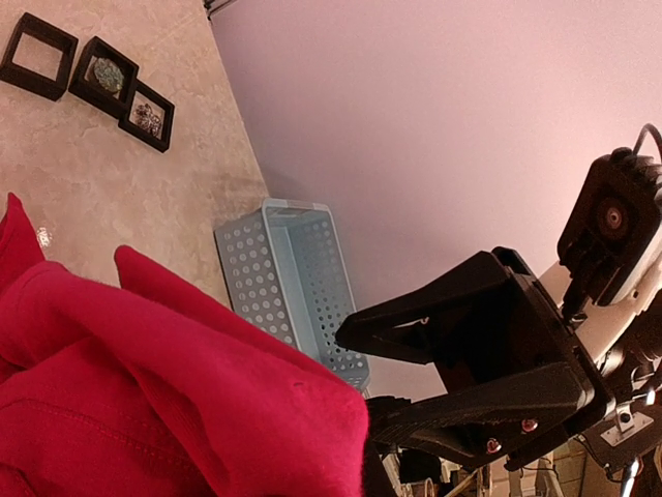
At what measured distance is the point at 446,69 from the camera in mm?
519

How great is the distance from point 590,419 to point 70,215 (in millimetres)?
373

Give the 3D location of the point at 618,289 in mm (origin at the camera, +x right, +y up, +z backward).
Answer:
(104, -16, -101)

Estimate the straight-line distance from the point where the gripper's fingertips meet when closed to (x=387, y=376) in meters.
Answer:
0.617

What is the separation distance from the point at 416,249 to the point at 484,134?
0.744ft

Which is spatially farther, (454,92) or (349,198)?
(349,198)

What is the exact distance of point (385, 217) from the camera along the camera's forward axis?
0.612 m

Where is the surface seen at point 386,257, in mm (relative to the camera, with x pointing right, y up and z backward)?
(99, -21, -631)

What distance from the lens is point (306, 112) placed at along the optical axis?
1.969ft

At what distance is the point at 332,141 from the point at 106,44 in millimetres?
396

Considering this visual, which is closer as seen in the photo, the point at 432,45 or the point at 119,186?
the point at 119,186

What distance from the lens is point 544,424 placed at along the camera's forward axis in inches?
4.33

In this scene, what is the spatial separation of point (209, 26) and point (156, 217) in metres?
0.393

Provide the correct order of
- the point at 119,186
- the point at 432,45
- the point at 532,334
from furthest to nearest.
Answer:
the point at 432,45
the point at 119,186
the point at 532,334

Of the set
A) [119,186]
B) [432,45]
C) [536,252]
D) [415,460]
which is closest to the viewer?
[119,186]

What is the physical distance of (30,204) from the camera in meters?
0.217

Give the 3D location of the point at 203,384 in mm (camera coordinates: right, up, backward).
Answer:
(-23, -25, -60)

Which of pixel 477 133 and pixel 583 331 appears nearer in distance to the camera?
pixel 583 331

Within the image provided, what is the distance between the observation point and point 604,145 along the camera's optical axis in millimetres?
471

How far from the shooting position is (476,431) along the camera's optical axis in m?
0.133

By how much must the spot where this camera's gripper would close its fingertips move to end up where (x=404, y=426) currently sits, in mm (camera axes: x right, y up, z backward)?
(24, -5, -12)

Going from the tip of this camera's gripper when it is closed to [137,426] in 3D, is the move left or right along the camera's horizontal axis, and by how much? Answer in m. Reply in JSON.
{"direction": "left", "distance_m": 0.048}

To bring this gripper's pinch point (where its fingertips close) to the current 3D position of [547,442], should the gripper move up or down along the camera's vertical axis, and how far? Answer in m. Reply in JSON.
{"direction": "down", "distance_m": 0.037}

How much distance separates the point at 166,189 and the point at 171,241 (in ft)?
0.197

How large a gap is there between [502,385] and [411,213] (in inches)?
19.88

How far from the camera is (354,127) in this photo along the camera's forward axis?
23.08 inches

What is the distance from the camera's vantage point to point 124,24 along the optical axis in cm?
34.0
